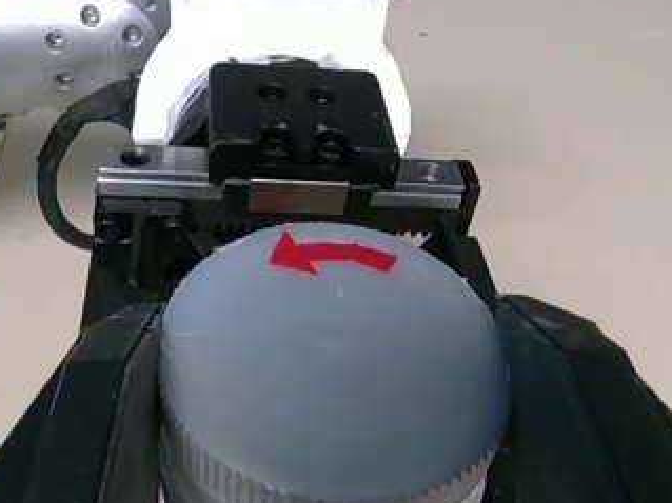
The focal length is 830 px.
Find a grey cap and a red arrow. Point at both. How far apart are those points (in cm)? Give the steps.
Grey cap: at (333, 379), depth ≈ 11.3 cm
Red arrow: at (298, 257), depth ≈ 12.8 cm
Difference in the image plane ≈ 1.8 cm
Depth difference = 12.8 − 11.3 = 1.5 cm
Distance = √(difference in the image plane² + depth difference²) = √(1.8² + 1.5²) = 2.3 cm
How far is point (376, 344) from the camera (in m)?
0.118
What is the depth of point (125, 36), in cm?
23.9
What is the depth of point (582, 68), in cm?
51.1
